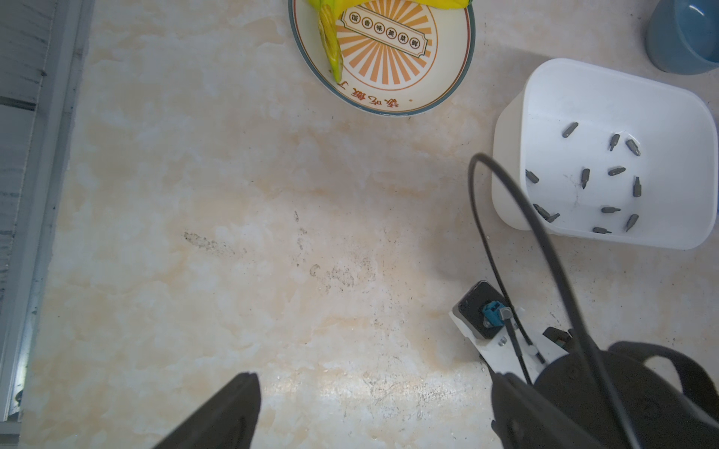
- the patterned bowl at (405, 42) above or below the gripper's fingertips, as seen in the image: Above
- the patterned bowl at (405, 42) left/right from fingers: Right: 4.7 centimetres
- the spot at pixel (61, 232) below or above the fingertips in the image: Above
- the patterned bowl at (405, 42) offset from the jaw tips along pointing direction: 28.0 centimetres
